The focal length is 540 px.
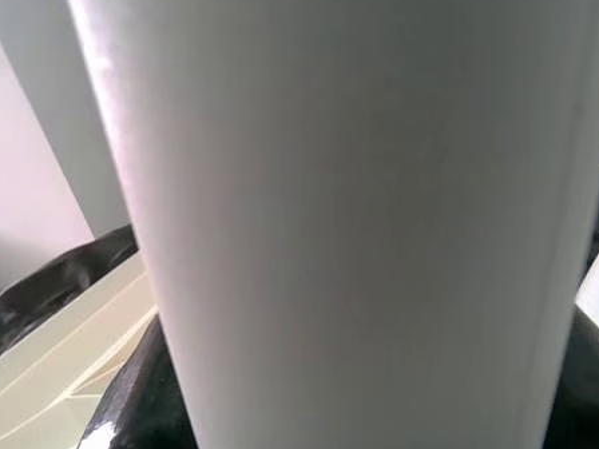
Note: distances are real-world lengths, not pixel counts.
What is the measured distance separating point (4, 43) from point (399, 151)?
3.220 feet

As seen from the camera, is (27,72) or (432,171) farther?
(27,72)

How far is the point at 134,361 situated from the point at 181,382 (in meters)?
0.01

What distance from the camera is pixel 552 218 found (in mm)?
54

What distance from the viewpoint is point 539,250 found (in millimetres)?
55

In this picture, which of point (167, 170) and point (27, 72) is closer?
point (167, 170)

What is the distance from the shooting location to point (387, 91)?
0.04 meters

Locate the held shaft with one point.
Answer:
(352, 223)

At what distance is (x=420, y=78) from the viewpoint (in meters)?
0.04

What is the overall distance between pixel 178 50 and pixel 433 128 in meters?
0.02

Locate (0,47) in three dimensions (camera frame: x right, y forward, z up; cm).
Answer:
(-47.3, 85.4, 28.0)

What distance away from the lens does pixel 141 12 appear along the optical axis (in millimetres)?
46

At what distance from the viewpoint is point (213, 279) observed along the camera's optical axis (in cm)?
5.6

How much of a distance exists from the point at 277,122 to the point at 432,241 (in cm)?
1.9

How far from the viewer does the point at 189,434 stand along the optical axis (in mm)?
61

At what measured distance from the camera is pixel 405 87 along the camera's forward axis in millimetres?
45

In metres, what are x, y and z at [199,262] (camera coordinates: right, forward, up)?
(-0.010, 0.056, -0.004)
